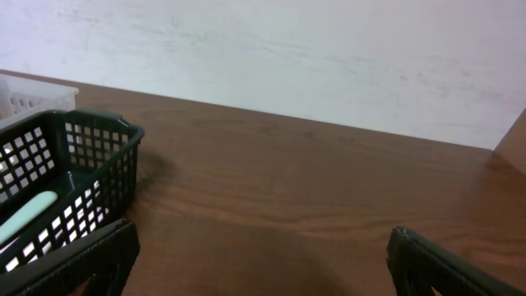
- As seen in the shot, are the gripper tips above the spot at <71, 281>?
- Yes.
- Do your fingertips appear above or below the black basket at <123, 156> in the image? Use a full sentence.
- The fingertips appear below the black basket at <123, 156> in the image.
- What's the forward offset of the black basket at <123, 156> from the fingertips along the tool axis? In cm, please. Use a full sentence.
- Measured along the approach axis, the fingertips are short of the black basket at <123, 156> by 17.0 cm.
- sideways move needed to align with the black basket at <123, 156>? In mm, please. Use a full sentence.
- In the left-right direction, the black basket at <123, 156> is displaced from the claw by 141 mm to the left.
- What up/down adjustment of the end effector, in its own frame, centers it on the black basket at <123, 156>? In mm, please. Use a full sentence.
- The TCP, moving up or down in the gripper's own frame to center on the black basket at <123, 156>, needs to go 51 mm down.
